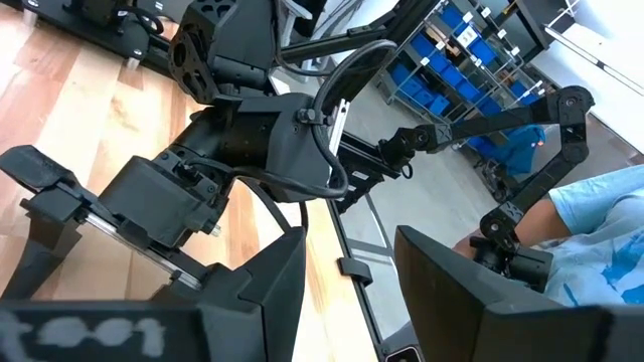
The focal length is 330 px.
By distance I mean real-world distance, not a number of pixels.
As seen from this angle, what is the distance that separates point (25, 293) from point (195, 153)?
135 mm

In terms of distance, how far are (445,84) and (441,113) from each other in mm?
487

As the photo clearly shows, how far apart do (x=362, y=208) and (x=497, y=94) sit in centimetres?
386.7

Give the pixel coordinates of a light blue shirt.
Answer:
[594,217]

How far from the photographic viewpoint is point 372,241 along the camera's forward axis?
2.250 m

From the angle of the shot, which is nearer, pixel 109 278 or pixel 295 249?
pixel 295 249

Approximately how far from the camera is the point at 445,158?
5.166 metres

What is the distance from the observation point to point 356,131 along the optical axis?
3255mm

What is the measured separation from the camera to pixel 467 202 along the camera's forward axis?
14.444 feet

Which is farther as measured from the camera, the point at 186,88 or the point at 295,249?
the point at 186,88

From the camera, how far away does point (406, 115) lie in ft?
16.977

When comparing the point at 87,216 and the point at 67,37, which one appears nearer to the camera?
the point at 87,216

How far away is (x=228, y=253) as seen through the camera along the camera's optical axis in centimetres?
34.5

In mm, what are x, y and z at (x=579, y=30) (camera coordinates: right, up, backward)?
(3619, 2182, -4583)

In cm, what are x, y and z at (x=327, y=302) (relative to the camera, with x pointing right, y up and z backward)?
(0.4, -14.1, -39.1)

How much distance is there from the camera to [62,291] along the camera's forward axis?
23.1 centimetres

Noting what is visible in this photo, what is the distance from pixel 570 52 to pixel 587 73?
0.403 m

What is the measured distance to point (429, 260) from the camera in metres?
0.079
